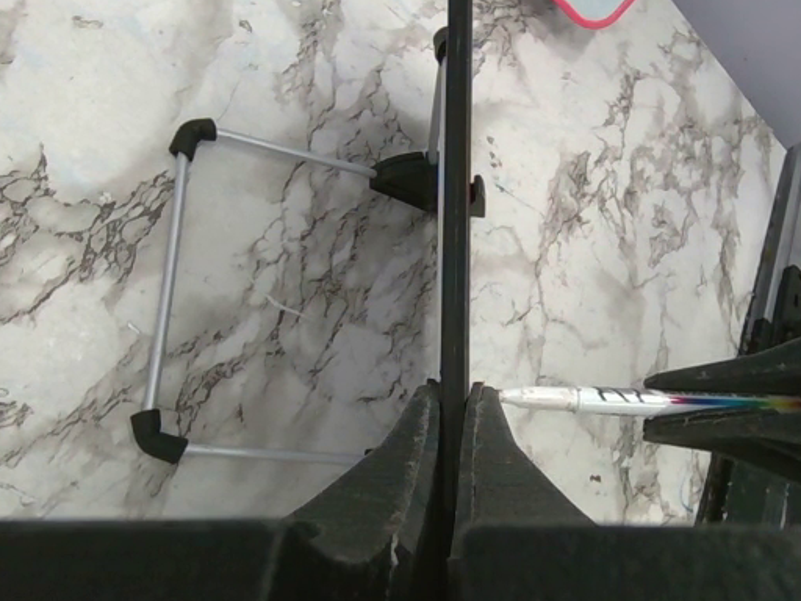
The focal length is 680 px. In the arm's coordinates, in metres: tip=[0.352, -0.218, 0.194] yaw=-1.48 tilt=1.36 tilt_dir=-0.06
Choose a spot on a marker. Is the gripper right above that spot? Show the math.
Marker: at (601, 401)
Where the gripper would land: (221, 512)
Gap right in the image ≈ 0.092 m
Gap up in the image ≈ 0.030 m
Image right, in the arm's axes = (cos(yaw), sin(yaw)) = (cos(-1.48), sin(-1.48)) = (0.091, -0.996)
Image up, in the arm's axes = (-sin(yaw), cos(yaw)) = (0.996, 0.091)
Move = gap right × image right + gap up × image up = 0.092 × (0.091, -0.996) + 0.030 × (0.996, 0.091) = (0.038, -0.089) m
Target = tip + move = (0.352, -0.218) + (0.038, -0.089) = (0.390, -0.307) m
Length of the move = √(0.038² + (-0.089)²) = 0.097 m
Lined up (within 0.02 m)? 0.097 ≥ 0.02, so no
